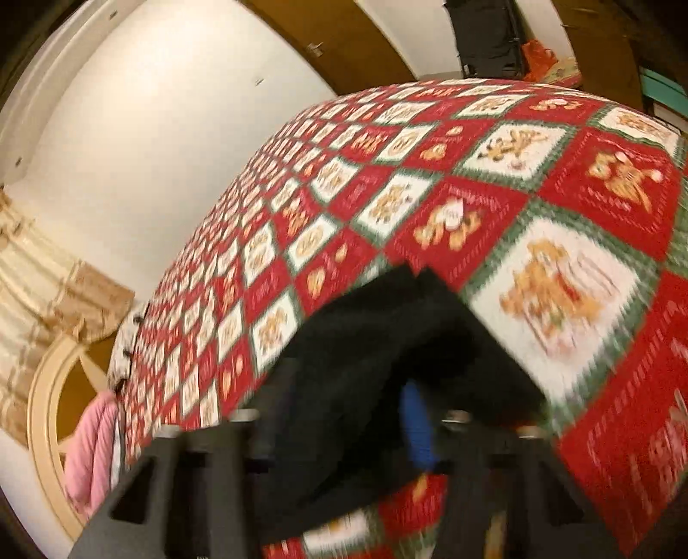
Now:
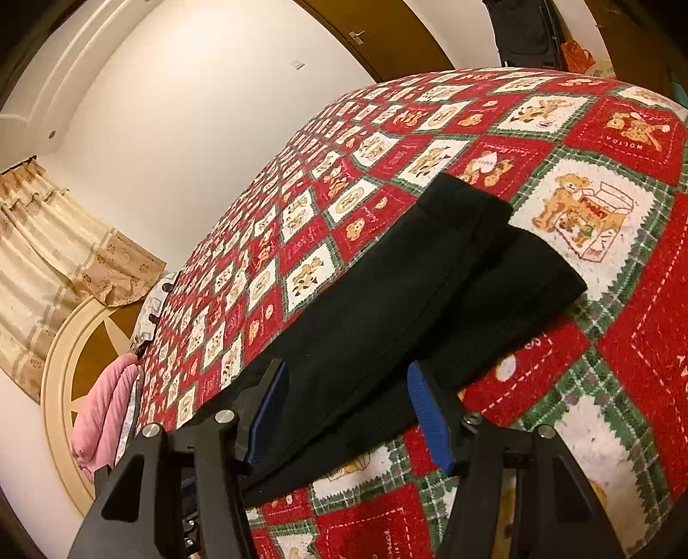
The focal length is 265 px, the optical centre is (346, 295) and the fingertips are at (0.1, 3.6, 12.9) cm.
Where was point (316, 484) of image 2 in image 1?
[307, 538]
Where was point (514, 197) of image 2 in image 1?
[481, 266]
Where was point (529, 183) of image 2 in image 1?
[498, 249]
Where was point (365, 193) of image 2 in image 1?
[324, 236]
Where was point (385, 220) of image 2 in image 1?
[346, 275]
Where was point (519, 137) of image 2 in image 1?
[488, 182]
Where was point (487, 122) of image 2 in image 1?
[452, 157]
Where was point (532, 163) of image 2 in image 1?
[503, 220]
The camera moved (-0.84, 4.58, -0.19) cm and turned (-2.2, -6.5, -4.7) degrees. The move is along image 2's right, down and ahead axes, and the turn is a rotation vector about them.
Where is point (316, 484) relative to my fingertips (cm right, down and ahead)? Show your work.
In image 1: (307, 538)
Lens distortion: too large to triangulate
Depth ≈ 14.7 cm
Right of the camera ≈ -2.0 cm
Down from the camera ≈ 12.9 cm
From the fingertips = (right, down, depth) - fingertips = (-2.0, 12.9, 14.7) - (0.1, 3.6, 12.9) = (-2.1, 9.3, 1.8) cm
Is that point where the fingertips would close? no
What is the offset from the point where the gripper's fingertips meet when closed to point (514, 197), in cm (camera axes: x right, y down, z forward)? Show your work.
In image 1: (481, 266)
Lens distortion: too large to triangulate
Depth ≈ 13.0 cm
Right of the camera ≈ 10.3 cm
Down from the camera ≈ -6.0 cm
From the fingertips = (right, down, depth) - fingertips = (10.3, -6.0, 13.0) - (0.1, 3.6, 12.9) = (10.2, -9.6, 0.1) cm
Is that point where the fingertips would close? no
